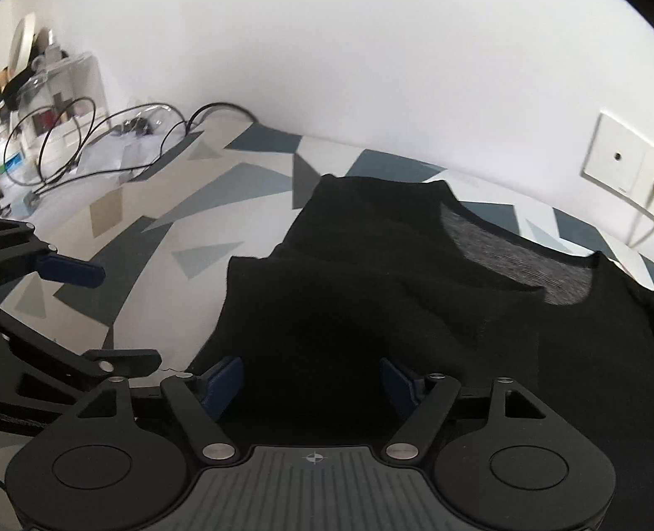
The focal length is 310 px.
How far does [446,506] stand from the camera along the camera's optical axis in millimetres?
38

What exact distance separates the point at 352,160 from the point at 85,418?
346 millimetres

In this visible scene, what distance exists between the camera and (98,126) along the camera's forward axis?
44.8cm

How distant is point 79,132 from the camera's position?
43.7cm

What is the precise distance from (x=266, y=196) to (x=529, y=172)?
0.33 metres

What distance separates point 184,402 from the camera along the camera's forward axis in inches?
2.79

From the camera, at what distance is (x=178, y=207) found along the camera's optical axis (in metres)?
0.27

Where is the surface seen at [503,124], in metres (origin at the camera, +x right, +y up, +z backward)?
(0.222, 0.180, -0.318)

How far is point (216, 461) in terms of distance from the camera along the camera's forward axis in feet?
0.16

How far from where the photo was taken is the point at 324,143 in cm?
38.2

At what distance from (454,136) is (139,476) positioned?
431 millimetres

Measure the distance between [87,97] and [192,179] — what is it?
0.51m

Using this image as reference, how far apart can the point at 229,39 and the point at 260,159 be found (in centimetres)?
26.5

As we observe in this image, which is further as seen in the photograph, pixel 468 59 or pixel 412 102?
pixel 412 102

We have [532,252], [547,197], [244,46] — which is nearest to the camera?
[532,252]

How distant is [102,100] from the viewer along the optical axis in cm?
47.8

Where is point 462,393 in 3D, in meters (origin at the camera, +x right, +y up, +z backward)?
(0.042, -0.038, -0.083)

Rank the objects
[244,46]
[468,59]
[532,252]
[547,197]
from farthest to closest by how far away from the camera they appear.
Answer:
[244,46] → [547,197] → [468,59] → [532,252]

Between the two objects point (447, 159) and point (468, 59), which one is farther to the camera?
point (447, 159)

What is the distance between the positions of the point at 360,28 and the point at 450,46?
0.12 metres

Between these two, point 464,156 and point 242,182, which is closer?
point 242,182

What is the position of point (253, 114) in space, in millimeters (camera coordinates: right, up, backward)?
(-118, 256, -472)

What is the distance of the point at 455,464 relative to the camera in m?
0.05
